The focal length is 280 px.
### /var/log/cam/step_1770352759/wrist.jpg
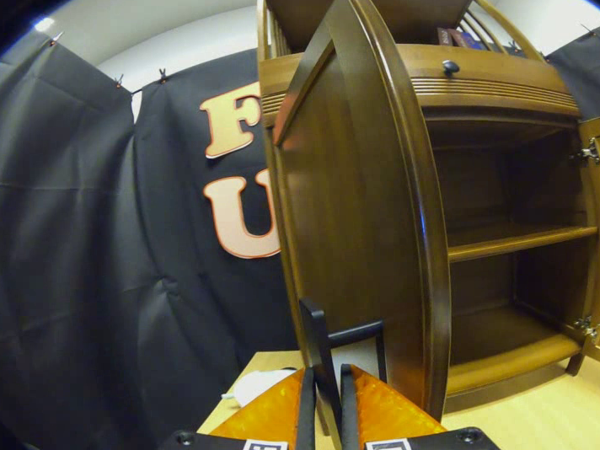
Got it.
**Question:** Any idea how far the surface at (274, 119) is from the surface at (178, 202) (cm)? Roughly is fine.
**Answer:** About 75 centimetres apart.

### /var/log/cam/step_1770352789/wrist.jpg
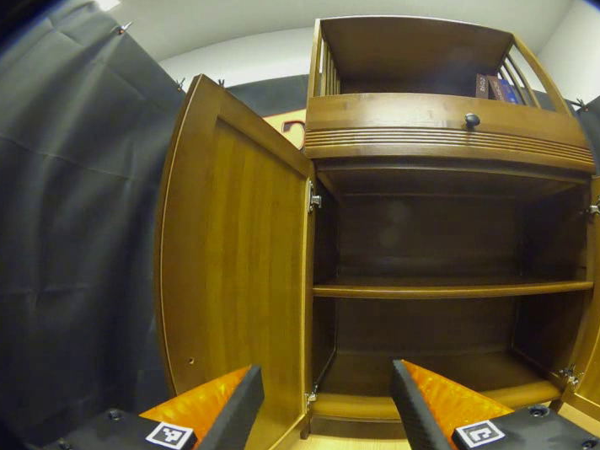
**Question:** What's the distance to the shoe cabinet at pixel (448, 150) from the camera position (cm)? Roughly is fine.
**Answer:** The camera is 38 centimetres from the shoe cabinet at pixel (448, 150).

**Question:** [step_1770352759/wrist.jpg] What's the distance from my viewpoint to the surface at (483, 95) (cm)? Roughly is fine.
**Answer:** Close to 29 centimetres.

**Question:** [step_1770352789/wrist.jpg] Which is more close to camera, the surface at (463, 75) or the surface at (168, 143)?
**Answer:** The surface at (463, 75) is nearer the lens.

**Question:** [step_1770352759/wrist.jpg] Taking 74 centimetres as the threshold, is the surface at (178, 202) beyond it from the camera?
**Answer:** Yep

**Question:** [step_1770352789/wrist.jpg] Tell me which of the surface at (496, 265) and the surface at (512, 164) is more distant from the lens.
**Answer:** The surface at (496, 265).

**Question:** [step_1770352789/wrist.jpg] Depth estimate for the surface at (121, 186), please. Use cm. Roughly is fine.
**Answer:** Its depth is about 75 centimetres.

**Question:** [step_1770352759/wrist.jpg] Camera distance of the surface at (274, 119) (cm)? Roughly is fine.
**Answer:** About 35 centimetres.

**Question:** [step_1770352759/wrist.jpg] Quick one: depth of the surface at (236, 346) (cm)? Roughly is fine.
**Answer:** It's about 95 centimetres away.

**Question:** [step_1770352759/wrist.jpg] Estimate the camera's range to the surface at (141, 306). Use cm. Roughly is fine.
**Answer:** Looks like 76 centimetres.

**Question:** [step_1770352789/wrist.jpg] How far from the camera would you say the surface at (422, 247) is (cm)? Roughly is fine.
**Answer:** Looks like 68 centimetres.

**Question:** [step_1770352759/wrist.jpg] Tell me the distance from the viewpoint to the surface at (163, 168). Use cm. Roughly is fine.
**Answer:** Looks like 95 centimetres.

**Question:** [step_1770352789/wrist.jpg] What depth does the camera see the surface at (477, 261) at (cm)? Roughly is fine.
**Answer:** 63 centimetres.

